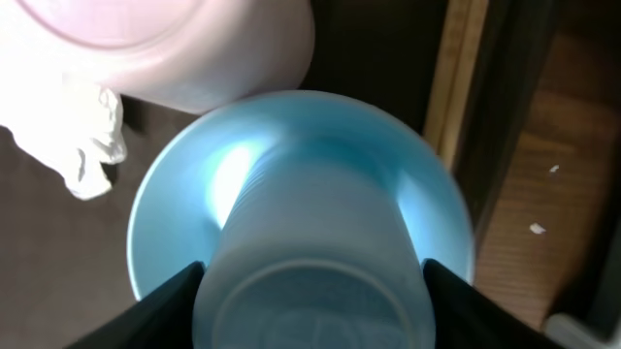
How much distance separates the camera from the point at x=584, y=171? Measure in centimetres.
14.8 cm

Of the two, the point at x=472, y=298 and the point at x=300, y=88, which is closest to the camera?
The point at x=472, y=298

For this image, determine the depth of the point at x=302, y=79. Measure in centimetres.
14.1 cm

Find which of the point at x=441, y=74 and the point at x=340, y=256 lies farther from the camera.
The point at x=441, y=74

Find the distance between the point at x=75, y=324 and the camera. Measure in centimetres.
17.3 cm

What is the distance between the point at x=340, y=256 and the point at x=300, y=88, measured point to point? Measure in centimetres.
9.6 cm

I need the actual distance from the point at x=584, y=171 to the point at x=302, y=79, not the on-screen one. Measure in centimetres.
14.0 cm

